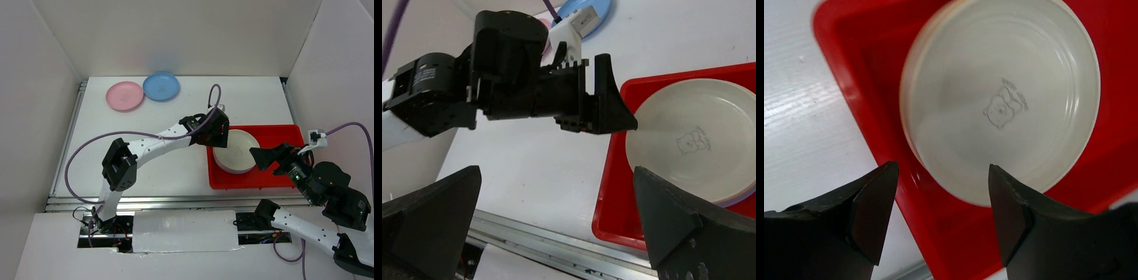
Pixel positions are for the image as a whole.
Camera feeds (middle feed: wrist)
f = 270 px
**What forward advance puts the fingertips level with the lavender plate seen at (749, 192)? A rough figure will do.**
Approximately 9 cm.

**lateral offset of the lavender plate seen at (749, 192) from the gripper fingers? A rough figure will do.**
24 cm to the right.

